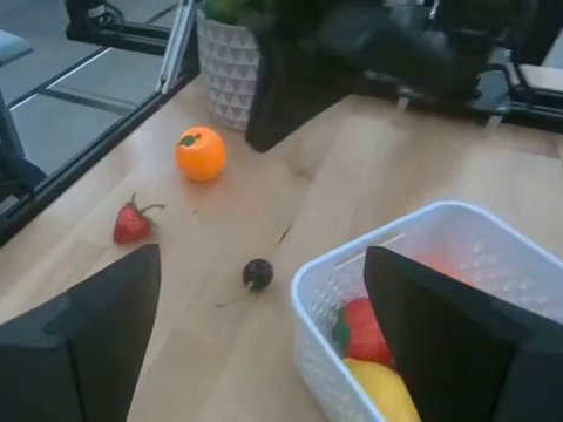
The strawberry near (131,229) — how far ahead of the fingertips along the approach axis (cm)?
20.8 cm

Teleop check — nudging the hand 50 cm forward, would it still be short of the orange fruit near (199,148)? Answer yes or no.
no

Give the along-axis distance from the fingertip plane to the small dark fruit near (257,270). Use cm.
16.7 cm

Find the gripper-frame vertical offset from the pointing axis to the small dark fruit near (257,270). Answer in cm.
down: 9.5 cm

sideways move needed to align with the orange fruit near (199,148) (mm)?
left: 37 mm

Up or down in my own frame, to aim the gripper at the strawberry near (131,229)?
down

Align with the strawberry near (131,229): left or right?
left

